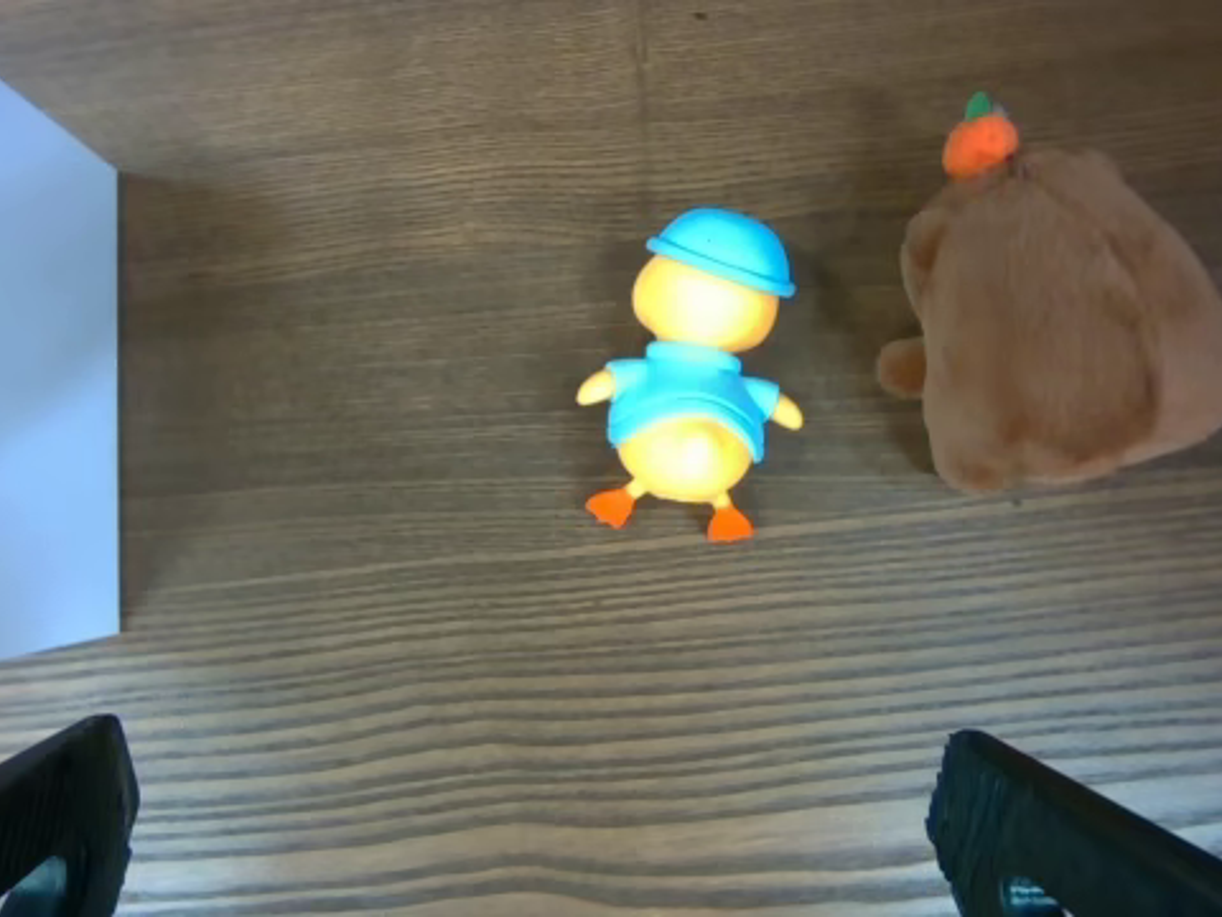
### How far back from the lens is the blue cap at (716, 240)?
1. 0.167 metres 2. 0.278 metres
2

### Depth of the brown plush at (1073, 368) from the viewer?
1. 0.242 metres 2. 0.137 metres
1

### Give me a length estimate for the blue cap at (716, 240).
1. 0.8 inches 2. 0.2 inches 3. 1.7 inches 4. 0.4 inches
3

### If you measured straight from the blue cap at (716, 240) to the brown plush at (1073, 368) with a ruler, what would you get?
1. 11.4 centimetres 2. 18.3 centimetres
1

